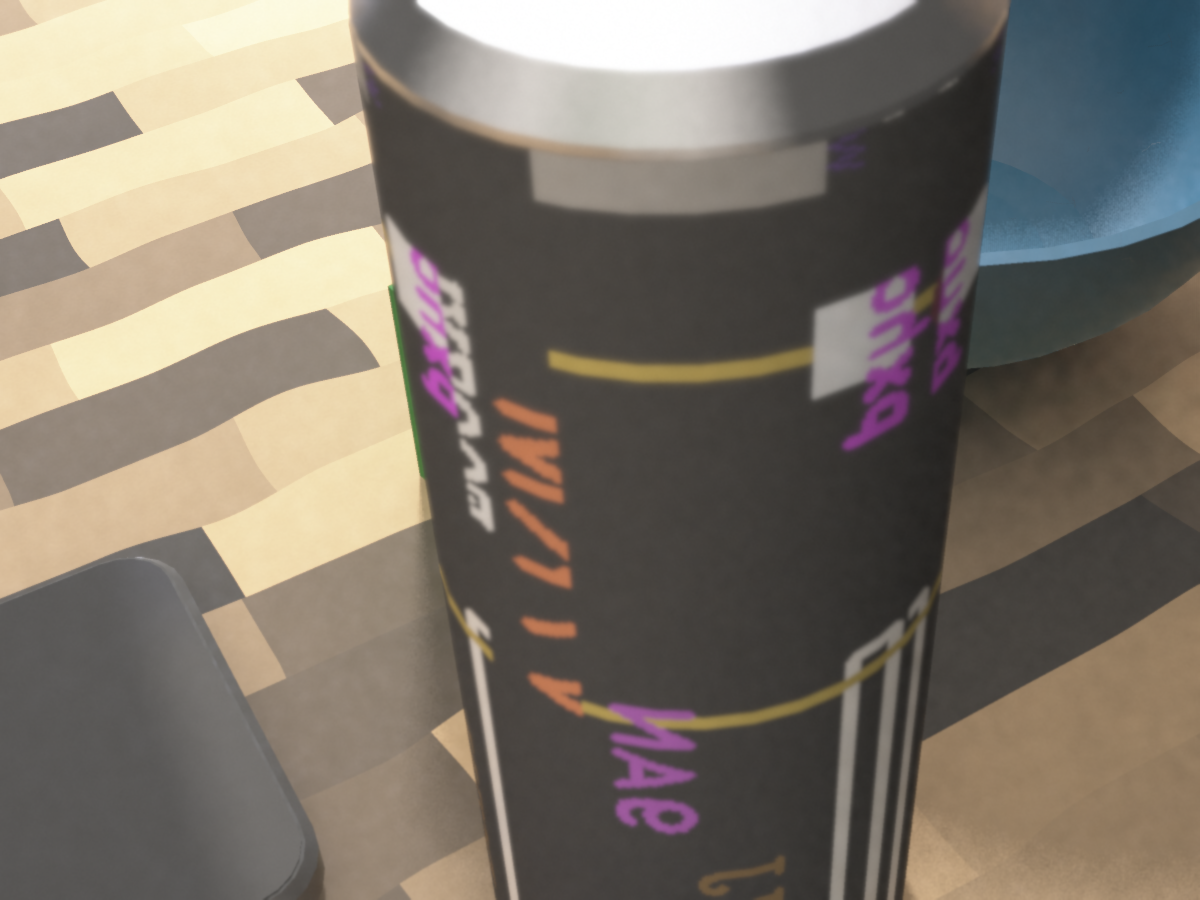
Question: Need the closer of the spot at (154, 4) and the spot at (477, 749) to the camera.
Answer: the spot at (477, 749)

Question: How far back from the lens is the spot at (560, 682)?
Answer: around 0.165 m

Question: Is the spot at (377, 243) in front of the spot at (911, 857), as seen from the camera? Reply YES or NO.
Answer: NO

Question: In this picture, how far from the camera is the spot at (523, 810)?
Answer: around 0.186 m

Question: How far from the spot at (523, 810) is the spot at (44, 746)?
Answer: around 0.087 m

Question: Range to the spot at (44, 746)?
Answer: around 0.239 m

